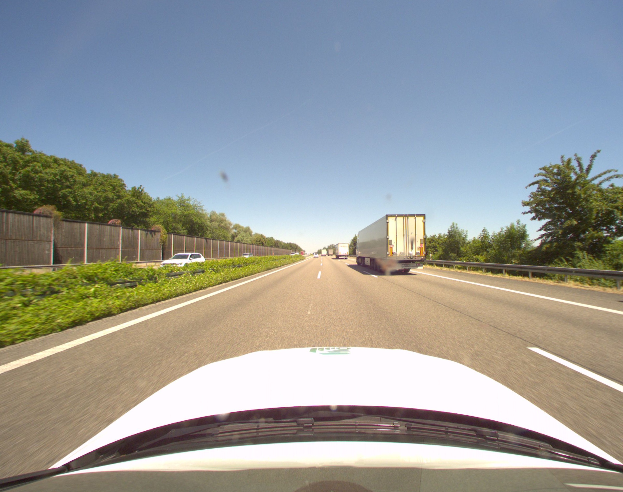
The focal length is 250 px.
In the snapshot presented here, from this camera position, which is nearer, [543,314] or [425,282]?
[543,314]

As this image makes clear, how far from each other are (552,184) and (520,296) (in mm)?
11157

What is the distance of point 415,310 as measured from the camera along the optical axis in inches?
253

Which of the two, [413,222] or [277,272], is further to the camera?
[277,272]

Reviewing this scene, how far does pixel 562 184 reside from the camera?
13689 millimetres

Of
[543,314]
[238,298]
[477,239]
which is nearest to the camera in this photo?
[543,314]

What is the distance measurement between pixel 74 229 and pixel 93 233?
1975mm

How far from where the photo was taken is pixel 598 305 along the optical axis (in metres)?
6.36

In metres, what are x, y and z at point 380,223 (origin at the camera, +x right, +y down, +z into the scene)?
(5.08, -1.58, 18.33)

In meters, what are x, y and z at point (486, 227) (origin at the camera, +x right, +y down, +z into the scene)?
(14.97, -1.60, 20.81)

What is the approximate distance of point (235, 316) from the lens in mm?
6479

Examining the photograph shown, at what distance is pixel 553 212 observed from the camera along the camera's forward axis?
606 inches

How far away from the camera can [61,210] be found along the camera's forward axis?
2952 centimetres

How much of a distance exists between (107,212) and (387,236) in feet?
120

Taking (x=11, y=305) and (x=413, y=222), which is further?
(x=413, y=222)

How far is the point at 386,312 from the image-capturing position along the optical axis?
6.24 meters

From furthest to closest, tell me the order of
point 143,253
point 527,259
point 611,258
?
point 143,253 → point 527,259 → point 611,258

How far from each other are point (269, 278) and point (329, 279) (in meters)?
4.10

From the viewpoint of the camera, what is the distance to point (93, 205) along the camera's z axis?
3498cm

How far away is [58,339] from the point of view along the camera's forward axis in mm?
4978

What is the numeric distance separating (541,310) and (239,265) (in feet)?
60.5

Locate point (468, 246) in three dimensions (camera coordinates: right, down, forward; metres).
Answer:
(14.24, 0.04, 22.13)

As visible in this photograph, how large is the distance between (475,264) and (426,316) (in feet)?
47.5
